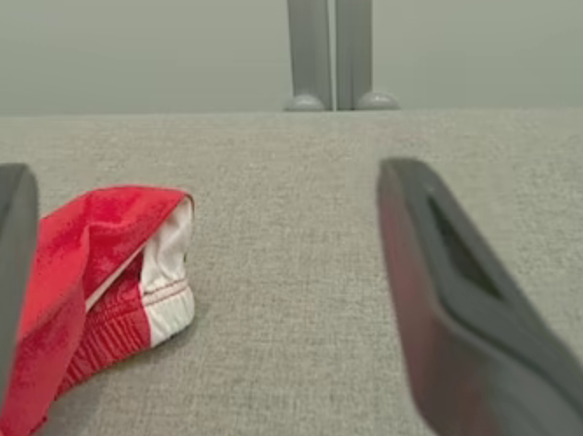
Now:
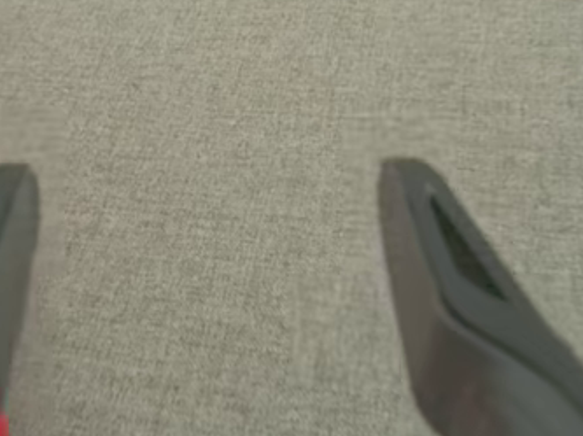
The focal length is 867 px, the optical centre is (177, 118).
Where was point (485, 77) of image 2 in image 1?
[275, 366]
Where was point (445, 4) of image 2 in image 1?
[249, 297]
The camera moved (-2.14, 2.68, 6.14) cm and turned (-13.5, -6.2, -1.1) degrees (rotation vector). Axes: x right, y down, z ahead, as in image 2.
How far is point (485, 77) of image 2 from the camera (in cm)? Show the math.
In image 1: (275, 366)
Lens distortion: small
Without the rotation = (275, 366) rotated by (13.5, 6.2, 1.1) degrees = (364, 160)
Disparity in x = 364 - 485 = -121 px
Pixels from centre = 364 - 177 = 187 px
Depth = (focal length * move right - pixels from centre * move ahead) / disparity = (867 * (-2.14) - 187 * 6.14) / (-121) = (-1855.38 - 1148.18) / (-121) = -3003.56 / (-121) = 24.8 cm
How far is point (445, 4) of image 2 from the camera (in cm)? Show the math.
In image 1: (249, 297)
Lens distortion: small
Without the rotation = (249, 297) rotated by (13.5, 6.2, 1.1) degrees = (341, 93)
Disparity in x = 341 - 445 = -104 px
Pixels from centre = 341 - 177 = 164 px
Depth = (focal length * move right - pixels from centre * move ahead) / disparity = (867 * (-2.14) - 164 * 6.14) / (-104) = (-1855.38 - 1006.96) / (-104) = -2862.34 / (-104) = 27.5 cm
